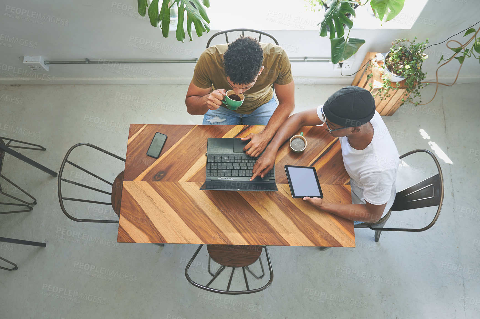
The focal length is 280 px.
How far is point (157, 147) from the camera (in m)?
1.655
